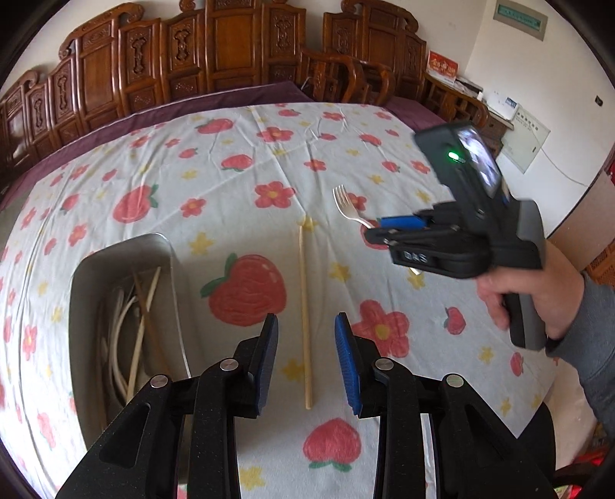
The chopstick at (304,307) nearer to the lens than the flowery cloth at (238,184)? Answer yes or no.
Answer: Yes.
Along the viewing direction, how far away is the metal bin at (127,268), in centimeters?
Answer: 19.7 centimeters.
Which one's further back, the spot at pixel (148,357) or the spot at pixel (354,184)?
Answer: The spot at pixel (354,184).
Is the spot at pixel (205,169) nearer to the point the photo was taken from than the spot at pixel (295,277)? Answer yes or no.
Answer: No.
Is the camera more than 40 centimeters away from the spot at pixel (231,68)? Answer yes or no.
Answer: Yes.
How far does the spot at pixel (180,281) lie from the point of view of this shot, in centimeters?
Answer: 18.5 centimeters.
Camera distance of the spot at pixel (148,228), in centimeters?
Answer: 24.9 centimeters.
